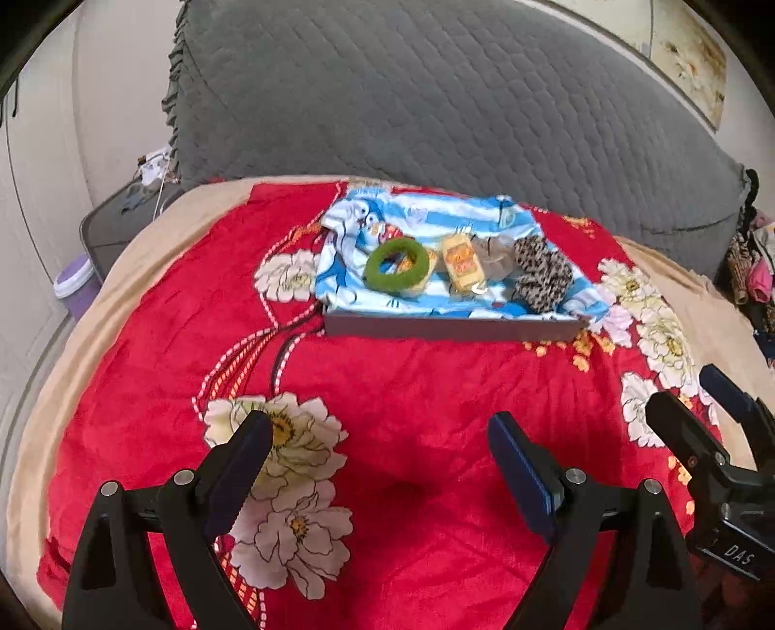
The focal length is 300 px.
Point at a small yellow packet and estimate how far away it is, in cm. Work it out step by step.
Position in the image: (463, 264)
Edge pixels: (446, 269), (478, 257)
Size in the image = √((478 − 446)² + (269 − 257)²) = 34 px
Actual size ≈ 4.1 cm
Depth = focal length × actual size / size in the image = 300 × 4.1 / 34 = 36.2 cm
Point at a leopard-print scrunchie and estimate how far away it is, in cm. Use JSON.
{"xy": [543, 274], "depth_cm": 30.9}
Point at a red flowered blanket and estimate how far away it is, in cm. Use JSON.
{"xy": [412, 388], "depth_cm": 26.9}
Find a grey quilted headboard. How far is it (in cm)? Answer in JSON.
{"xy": [436, 97], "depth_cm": 49.7}
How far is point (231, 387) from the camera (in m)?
0.242
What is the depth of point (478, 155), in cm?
58.0
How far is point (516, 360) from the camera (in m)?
0.298
